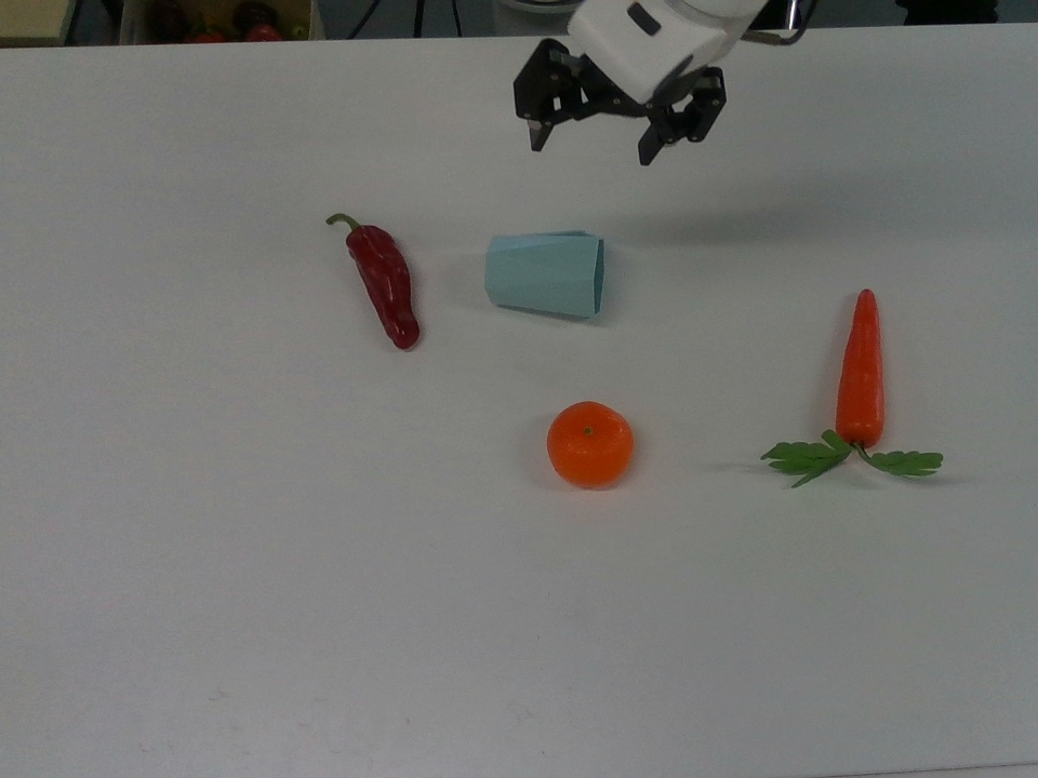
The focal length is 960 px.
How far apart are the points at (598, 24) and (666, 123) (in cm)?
16.5
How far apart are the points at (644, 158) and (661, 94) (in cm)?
12.7
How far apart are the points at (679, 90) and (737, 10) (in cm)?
9.2
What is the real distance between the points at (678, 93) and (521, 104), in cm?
11.7
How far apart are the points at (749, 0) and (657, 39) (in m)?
0.06
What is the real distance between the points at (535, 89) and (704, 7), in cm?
15.6
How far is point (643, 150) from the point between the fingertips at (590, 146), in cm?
4.4
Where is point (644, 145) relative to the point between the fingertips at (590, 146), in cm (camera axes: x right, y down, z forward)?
4.4, -0.2, 0.6
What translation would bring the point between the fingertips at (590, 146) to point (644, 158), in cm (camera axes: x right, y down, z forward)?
4.4, 0.8, 0.5
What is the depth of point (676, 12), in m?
0.57
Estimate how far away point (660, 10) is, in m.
0.57
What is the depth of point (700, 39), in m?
0.58
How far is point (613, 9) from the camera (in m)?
0.57
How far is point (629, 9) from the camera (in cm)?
57.2
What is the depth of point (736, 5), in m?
0.57
